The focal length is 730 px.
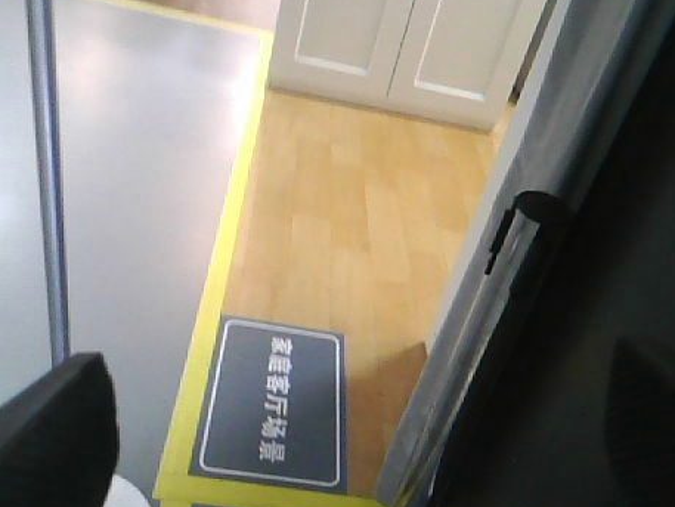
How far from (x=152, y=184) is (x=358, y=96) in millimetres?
1043

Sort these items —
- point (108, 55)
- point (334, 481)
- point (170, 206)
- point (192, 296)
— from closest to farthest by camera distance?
1. point (334, 481)
2. point (192, 296)
3. point (170, 206)
4. point (108, 55)

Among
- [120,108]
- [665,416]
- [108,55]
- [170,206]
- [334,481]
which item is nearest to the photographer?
[665,416]

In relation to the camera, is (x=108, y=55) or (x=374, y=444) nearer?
(x=374, y=444)

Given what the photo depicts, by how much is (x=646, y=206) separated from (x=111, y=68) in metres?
2.328

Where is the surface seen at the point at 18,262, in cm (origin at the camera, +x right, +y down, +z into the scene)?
(-76.7, 1.9, 179.6)

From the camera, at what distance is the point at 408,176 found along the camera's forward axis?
2548 millimetres

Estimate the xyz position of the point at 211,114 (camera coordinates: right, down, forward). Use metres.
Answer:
(-0.449, -0.496, 2.593)

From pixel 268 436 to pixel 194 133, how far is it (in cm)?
126.8

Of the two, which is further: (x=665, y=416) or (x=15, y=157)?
(x=15, y=157)

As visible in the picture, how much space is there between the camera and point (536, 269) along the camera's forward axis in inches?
29.81

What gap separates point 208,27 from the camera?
10.613 ft

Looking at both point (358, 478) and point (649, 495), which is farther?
point (358, 478)

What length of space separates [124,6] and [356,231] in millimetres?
1795

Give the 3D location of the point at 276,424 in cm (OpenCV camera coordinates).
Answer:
(-12.6, 35.5, 155.0)

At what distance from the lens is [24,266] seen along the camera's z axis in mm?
1790

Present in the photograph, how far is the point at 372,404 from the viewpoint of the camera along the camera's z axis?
1655 millimetres

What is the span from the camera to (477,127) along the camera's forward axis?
2994mm

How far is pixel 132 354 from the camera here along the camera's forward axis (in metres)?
1.640

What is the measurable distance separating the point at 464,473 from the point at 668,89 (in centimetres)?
72.5

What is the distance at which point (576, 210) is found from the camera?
947 mm

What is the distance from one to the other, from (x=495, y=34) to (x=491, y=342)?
7.218 ft

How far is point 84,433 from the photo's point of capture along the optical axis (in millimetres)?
104
